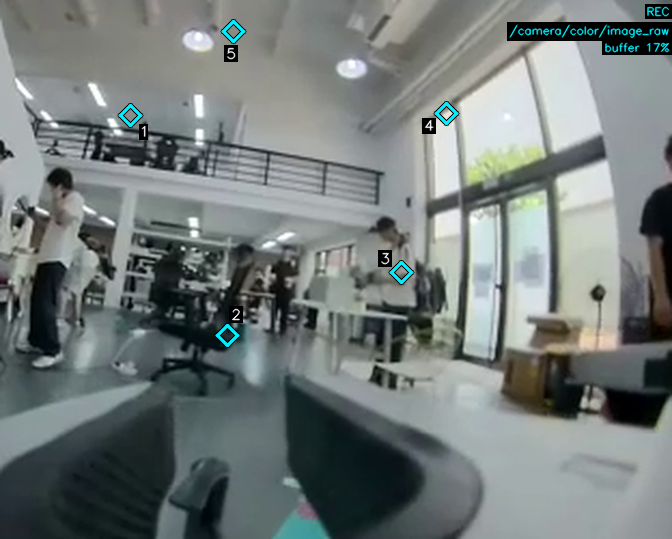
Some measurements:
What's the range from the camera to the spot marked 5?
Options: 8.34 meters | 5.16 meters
5.16 meters
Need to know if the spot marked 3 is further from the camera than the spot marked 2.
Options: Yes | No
Yes
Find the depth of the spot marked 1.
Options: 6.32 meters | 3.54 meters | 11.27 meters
6.32 meters
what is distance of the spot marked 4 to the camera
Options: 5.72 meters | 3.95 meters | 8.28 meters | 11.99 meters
5.72 meters
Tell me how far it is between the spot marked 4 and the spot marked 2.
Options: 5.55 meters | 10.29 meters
5.55 meters
